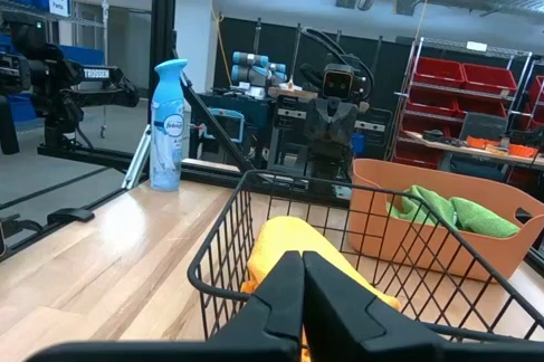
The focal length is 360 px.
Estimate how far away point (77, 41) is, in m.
3.65
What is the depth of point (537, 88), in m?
3.59
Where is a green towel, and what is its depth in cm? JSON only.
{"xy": [479, 219], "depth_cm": 53.0}
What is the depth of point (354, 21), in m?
4.07
